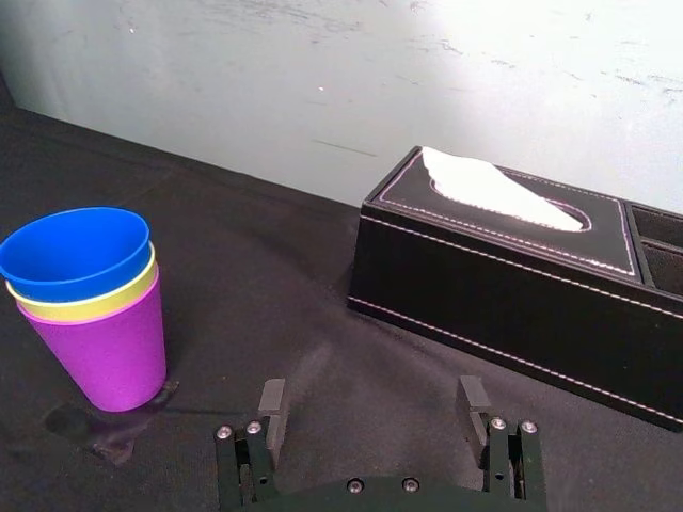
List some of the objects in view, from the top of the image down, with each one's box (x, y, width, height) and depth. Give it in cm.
black leather tissue box: [348, 147, 335, 284]; 24.9 cm
white tissue: [423, 147, 160, 84]; 29.8 cm
blue cup: [0, 207, 150, 95]; 22.8 cm
yellow cup: [6, 243, 151, 79]; 18.9 cm
purple cup: [18, 272, 148, 140]; 21.2 cm

